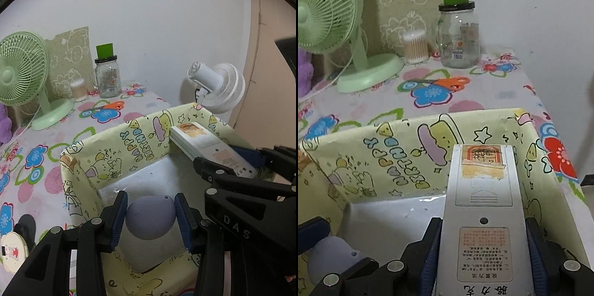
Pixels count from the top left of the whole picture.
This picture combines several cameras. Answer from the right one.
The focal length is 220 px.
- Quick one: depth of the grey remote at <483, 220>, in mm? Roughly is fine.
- 108 mm.
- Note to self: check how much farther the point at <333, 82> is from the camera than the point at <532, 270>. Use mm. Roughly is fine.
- 446 mm.
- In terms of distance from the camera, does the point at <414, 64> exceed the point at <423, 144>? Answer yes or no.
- Yes.
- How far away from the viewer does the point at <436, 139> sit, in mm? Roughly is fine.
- 168 mm.
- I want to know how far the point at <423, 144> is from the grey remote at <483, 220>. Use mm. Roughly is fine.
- 82 mm.
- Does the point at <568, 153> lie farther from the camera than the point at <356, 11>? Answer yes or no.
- Yes.
